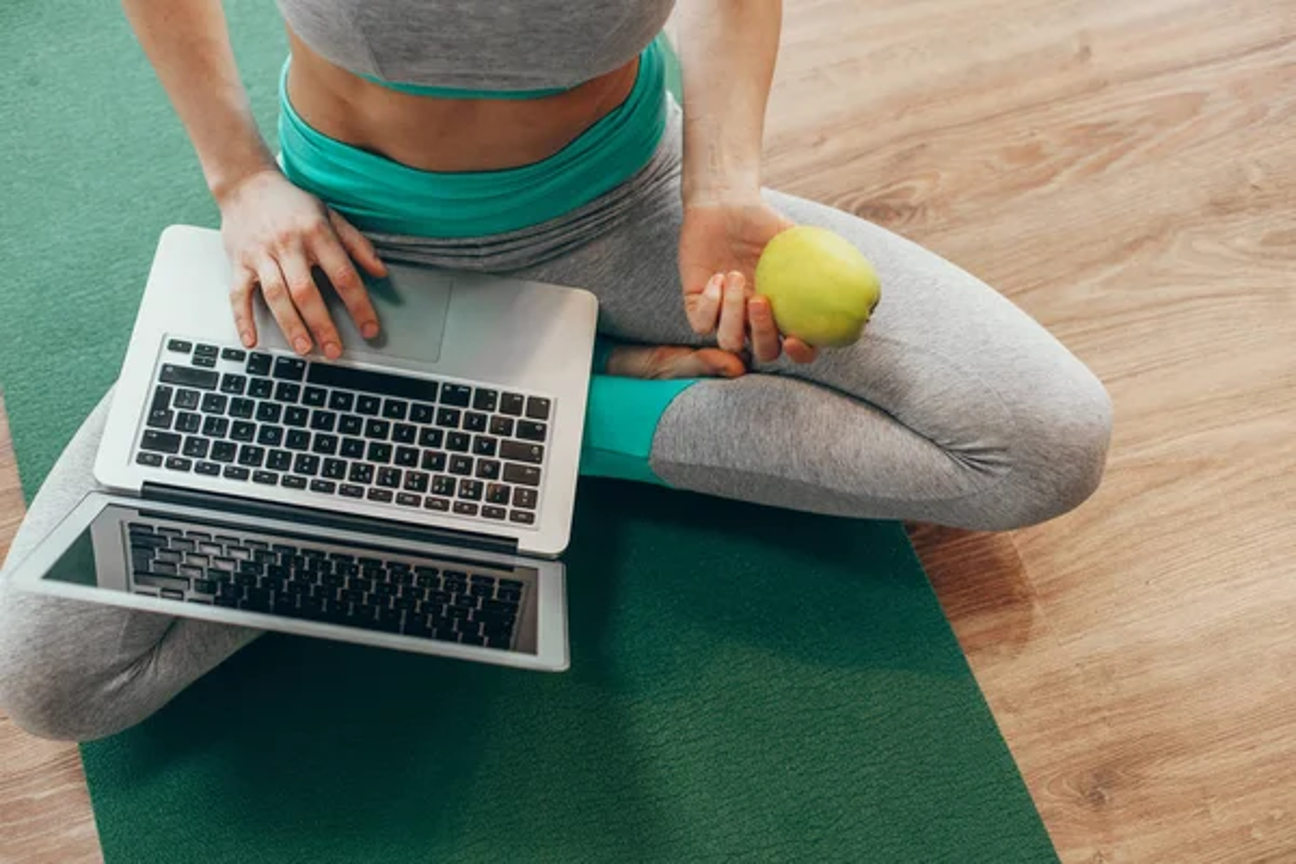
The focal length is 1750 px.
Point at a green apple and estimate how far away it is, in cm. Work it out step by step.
Pixel: (817, 286)
Opposite edges: (772, 240), (860, 331)
Apparent span = sqrt((860 - 772)**2 + (331 - 240)**2) = 127 px
True span ~ 8.0 cm
Distance = focal length * true span / apparent span = 1750 * 8.0 / 127 = 110.2 cm
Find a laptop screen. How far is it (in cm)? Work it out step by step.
Pixel: (303, 577)
Opposite edges: (74, 543), (536, 612)
Apparent span = sqrt((536 - 74)**2 + (612 - 543)**2) = 467 px
True span ~ 30.1 cm
Distance = focal length * true span / apparent span = 1750 * 30.1 / 467 = 112.8 cm
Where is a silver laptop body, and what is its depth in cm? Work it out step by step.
Pixel: (342, 465)
Opposite edges: (96, 474), (575, 456)
Apparent span = sqrt((575 - 96)**2 + (474 - 456)**2) = 479 px
True span ~ 31.7 cm
Distance = focal length * true span / apparent span = 1750 * 31.7 / 479 = 115.8 cm
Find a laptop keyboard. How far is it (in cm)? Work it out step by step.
Pixel: (346, 430)
Opposite edges: (152, 400), (541, 461)
Apparent span = sqrt((541 - 152)**2 + (461 - 400)**2) = 394 px
True span ~ 26.1 cm
Distance = focal length * true span / apparent span = 1750 * 26.1 / 394 = 115.9 cm
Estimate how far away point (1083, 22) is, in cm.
161.1
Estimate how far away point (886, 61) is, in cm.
157.3
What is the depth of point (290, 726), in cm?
129.6
